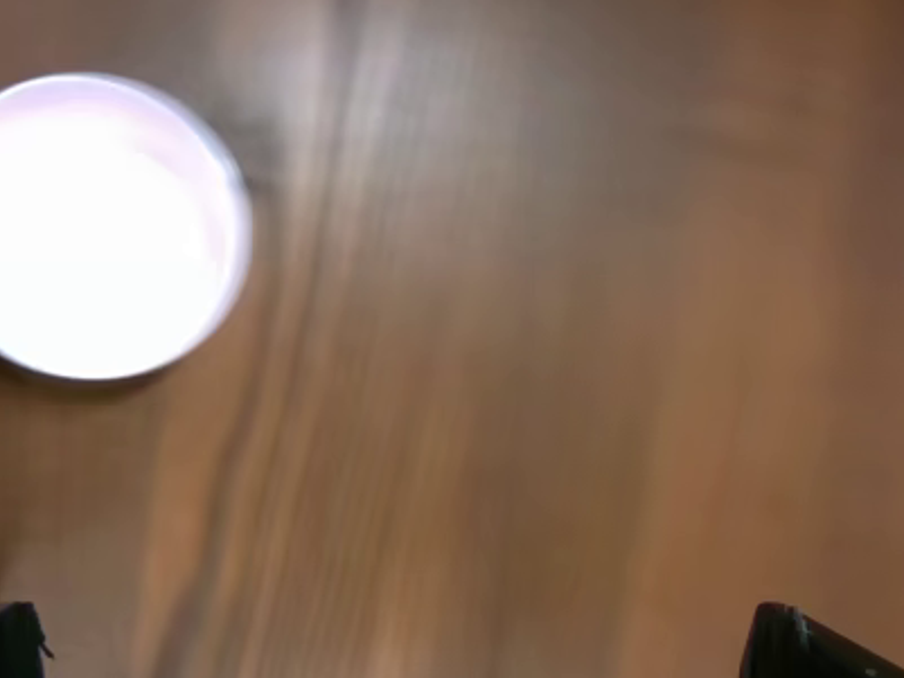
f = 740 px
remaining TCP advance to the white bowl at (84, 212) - 261 millimeters
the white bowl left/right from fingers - 144 millimeters left
